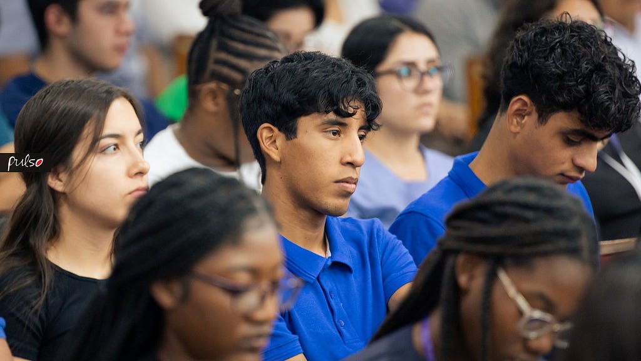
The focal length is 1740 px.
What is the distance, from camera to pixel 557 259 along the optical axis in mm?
3613

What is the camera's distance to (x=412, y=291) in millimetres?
4027

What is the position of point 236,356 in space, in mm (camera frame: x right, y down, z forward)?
(-177, 373, 3682)

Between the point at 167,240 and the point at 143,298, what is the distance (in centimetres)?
21

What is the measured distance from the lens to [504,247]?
3.66 meters

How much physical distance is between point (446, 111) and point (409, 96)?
8.65 feet

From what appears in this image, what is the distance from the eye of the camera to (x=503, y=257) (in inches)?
145

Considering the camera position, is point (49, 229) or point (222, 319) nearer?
point (222, 319)

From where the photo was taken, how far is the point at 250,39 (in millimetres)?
7937

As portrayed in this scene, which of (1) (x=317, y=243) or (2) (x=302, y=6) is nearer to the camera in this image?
(1) (x=317, y=243)

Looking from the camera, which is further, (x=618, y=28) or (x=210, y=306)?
(x=618, y=28)

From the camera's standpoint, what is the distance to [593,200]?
7633 millimetres

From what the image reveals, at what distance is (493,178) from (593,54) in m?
0.62

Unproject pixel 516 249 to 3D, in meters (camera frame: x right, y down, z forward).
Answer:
(0.41, 0.14, 3.63)

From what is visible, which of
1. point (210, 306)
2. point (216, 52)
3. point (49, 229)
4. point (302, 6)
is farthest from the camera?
point (302, 6)

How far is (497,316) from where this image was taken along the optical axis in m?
3.70

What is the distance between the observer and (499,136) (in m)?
6.30

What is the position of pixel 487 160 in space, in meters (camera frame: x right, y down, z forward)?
(0.60, -0.07, 6.29)

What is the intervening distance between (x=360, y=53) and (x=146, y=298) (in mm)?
4732

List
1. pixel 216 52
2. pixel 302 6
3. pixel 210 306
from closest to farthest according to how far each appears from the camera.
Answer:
pixel 210 306, pixel 216 52, pixel 302 6

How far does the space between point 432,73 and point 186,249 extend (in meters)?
5.15

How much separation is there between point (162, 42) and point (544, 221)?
25.1 feet

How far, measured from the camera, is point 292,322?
5020mm
